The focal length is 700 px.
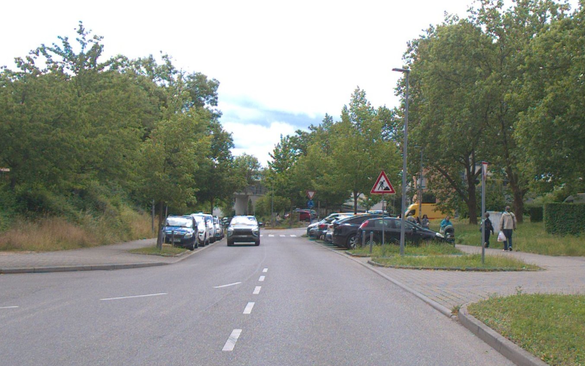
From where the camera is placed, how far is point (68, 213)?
98.7 feet

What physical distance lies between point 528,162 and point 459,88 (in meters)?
17.8

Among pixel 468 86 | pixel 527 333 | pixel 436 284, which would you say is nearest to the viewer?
pixel 527 333

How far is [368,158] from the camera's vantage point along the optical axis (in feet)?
140

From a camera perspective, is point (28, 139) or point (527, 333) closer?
point (527, 333)

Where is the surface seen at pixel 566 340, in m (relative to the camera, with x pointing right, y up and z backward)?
(3.00, -1.64, -7.41)

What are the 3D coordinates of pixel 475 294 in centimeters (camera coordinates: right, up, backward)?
(340, -197, -1272)

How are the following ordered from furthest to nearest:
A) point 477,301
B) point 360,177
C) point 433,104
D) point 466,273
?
point 433,104 → point 360,177 → point 466,273 → point 477,301

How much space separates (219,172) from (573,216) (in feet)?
103

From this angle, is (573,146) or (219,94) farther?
(219,94)

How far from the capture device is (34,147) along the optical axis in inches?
1022

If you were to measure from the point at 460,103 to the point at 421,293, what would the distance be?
1581 inches

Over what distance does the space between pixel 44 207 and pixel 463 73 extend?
109 ft

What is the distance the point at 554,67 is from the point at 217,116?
3939cm

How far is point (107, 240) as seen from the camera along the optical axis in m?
31.4

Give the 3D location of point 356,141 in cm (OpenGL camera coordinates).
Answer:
(402, 245, -4351)

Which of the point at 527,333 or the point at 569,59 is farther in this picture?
the point at 569,59

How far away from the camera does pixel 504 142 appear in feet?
172

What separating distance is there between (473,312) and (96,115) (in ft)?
86.3

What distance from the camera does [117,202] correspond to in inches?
1514

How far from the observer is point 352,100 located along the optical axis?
44984 mm

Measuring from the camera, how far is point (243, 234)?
39354 mm

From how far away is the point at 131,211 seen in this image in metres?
42.8
